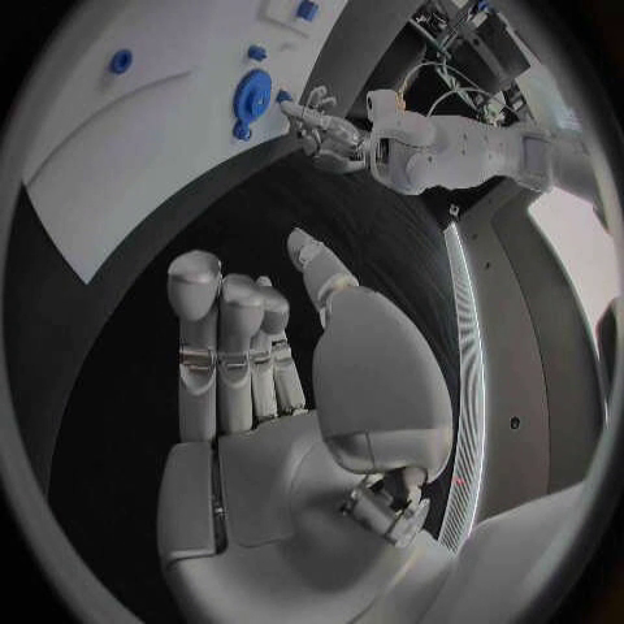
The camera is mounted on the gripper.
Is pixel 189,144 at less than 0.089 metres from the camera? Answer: no
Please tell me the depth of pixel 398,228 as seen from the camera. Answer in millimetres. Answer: Pixel 398,228 sits about 1287 millimetres away.
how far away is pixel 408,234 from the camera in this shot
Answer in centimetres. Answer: Estimated at 134.4 centimetres.
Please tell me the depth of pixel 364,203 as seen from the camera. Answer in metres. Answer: Depth: 1.163 metres.
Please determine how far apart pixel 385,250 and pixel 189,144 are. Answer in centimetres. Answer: approx 117.6 centimetres
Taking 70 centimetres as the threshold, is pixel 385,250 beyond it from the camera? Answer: yes
